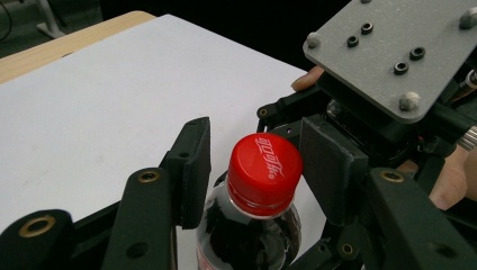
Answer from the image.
camera range to the red cap at <266, 165> = 10.2 cm
the red cap at <266, 165> - width = 2.9 cm
Distance (the bottle at <249, 235>, the red cap at <266, 165>) = 4.1 cm
